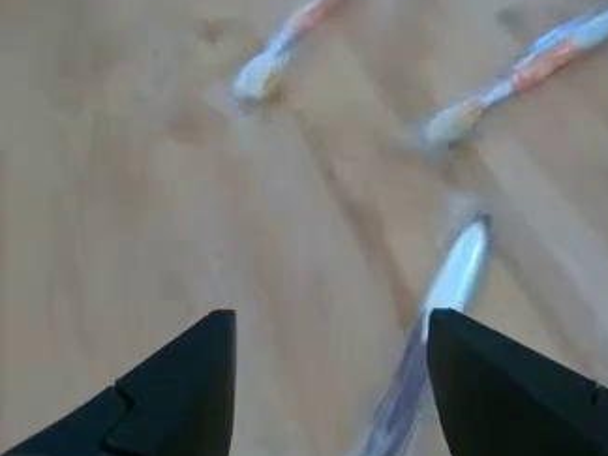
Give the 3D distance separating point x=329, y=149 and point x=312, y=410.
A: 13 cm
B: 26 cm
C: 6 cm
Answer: A
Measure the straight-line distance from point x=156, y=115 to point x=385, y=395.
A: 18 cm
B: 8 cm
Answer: A
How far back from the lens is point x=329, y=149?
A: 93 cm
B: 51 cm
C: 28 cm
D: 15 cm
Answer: C
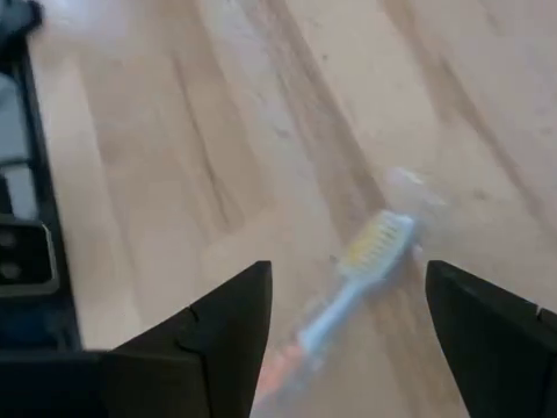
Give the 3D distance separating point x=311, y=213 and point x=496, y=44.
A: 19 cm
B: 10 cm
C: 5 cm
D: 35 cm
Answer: B
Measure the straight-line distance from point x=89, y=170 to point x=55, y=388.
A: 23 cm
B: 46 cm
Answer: A
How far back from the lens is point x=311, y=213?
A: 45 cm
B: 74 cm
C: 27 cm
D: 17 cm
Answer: D
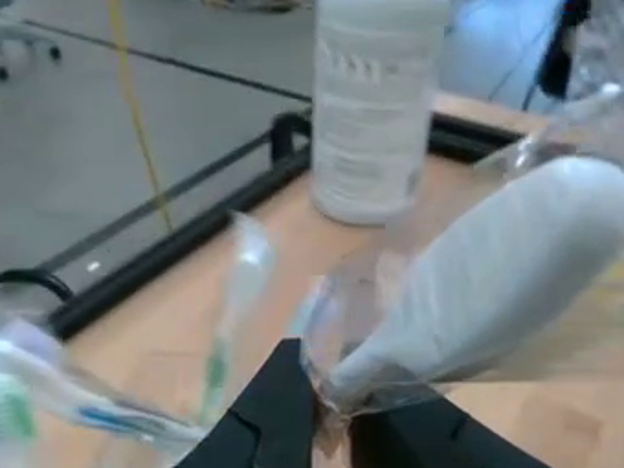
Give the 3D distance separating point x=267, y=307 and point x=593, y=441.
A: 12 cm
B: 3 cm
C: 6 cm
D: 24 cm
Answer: D
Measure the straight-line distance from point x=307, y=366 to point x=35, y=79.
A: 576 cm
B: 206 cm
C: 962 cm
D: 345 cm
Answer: D
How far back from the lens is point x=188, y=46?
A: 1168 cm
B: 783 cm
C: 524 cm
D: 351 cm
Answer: D
